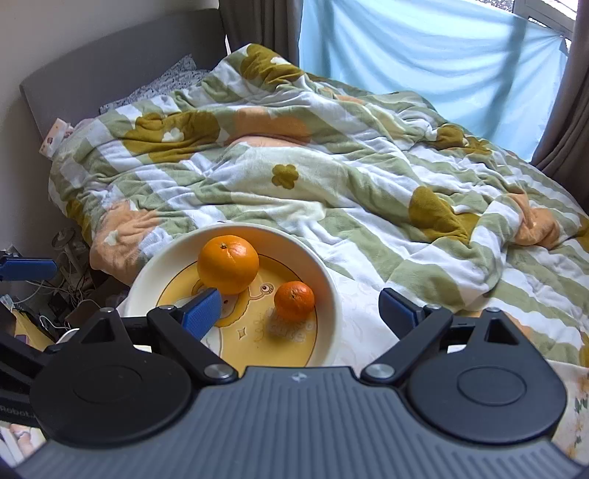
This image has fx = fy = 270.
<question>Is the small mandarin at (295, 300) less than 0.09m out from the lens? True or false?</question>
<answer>False.</answer>
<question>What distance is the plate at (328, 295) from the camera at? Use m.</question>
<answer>0.233</answer>
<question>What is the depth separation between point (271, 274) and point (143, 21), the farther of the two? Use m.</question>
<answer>0.551</answer>
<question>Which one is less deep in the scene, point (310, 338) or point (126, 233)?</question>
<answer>point (310, 338)</answer>
